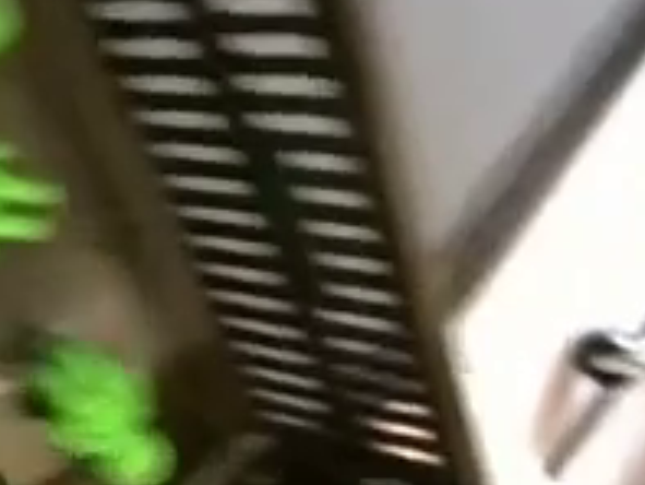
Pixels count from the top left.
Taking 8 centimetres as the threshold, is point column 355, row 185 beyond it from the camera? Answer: Yes.
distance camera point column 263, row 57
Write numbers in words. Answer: Seventeen centimetres.
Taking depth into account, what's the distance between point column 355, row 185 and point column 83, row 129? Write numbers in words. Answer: Five centimetres.
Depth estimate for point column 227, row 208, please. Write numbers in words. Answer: Nineteen centimetres.
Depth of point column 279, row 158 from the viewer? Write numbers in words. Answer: Eighteen centimetres.
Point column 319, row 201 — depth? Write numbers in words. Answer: Eighteen centimetres.
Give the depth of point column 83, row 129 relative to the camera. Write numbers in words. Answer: Nineteen centimetres.
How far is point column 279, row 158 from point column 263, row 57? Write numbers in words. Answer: Two centimetres.
